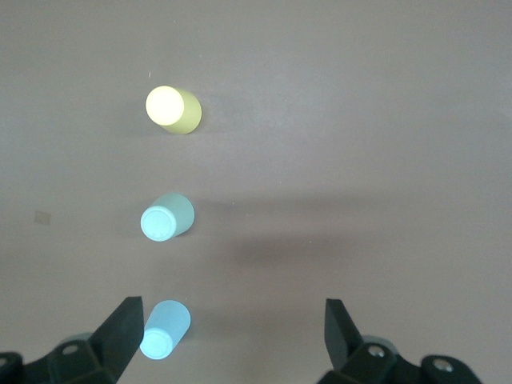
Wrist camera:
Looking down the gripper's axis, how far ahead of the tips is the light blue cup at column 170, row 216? Depth-wise, along the approach, the light blue cup at column 170, row 216 lies in front of the fingers by 30.8 centimetres.
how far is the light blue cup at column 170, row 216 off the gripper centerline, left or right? Relative to the jaws, the side-to-side position of the light blue cup at column 170, row 216 is 12.0 centimetres left.
